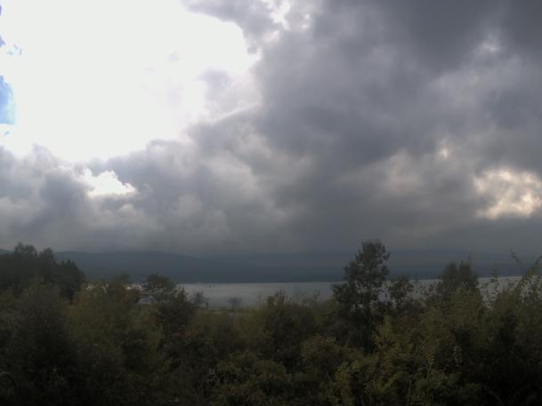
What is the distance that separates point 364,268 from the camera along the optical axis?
27850 mm

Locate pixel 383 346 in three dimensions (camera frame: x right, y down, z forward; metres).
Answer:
(2.50, 3.19, 11.31)

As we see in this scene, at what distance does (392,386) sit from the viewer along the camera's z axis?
33.6 ft

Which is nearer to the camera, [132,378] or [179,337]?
[132,378]

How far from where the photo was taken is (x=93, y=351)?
1023 cm

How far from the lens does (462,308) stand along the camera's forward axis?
441 inches

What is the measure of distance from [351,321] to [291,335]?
3927 mm

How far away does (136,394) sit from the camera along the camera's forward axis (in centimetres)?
1106

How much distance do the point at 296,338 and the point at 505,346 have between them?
1470 centimetres

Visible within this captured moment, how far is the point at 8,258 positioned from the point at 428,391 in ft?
261

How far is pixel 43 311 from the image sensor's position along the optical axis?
10.1 m

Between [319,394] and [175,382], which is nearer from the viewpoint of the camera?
[319,394]

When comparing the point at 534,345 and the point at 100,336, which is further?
the point at 100,336

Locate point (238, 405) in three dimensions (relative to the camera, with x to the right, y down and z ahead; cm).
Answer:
(-69, 437, 1092)

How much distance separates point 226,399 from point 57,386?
352cm

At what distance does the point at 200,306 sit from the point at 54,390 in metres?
33.9

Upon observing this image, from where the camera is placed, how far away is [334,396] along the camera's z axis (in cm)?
1014

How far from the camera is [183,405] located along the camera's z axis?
40.0ft

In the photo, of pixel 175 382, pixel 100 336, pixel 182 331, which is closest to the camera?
pixel 100 336

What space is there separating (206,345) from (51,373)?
67.3 ft

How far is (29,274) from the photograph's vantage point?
70.4 m

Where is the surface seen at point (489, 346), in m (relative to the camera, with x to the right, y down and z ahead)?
(4.51, 2.97, 10.47)

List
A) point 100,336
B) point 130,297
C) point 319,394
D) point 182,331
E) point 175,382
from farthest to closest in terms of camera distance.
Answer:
point 182,331, point 130,297, point 175,382, point 100,336, point 319,394
